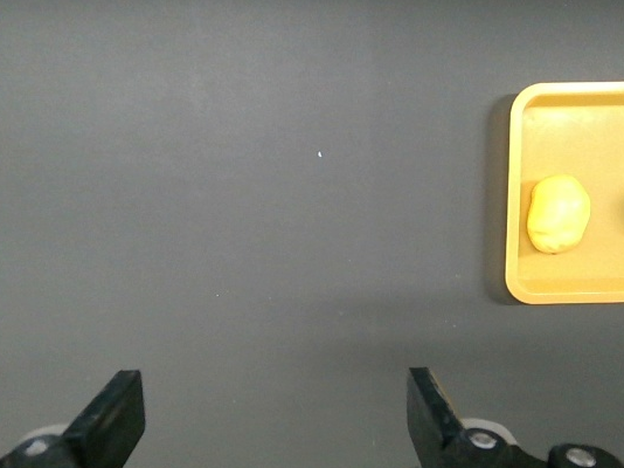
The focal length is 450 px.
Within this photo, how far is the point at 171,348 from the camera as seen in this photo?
1.926 ft

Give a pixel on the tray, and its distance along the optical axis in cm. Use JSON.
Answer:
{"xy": [593, 287], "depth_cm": 56.9}

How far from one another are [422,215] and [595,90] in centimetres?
24.4

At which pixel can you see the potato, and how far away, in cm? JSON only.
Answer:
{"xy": [559, 213], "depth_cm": 52.8}

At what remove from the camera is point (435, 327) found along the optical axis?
1.923 ft

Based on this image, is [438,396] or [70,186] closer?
[438,396]

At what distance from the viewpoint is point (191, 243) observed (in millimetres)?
570

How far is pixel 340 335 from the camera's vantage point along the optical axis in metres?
0.59

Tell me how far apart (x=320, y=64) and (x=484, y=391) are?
467 mm

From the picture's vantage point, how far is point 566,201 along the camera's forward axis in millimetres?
527

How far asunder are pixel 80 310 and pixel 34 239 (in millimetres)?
107

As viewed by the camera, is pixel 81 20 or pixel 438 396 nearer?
pixel 438 396

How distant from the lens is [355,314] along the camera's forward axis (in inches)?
22.95

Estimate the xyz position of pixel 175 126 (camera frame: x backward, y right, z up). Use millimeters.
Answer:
(-552, -168, 132)

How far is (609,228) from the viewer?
570mm

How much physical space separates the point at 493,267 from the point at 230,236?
335 mm

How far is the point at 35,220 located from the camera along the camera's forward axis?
0.56 metres

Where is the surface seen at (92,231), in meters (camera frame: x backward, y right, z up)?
(-0.567, -0.278, 0.004)

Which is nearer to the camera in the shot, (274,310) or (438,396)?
(438,396)
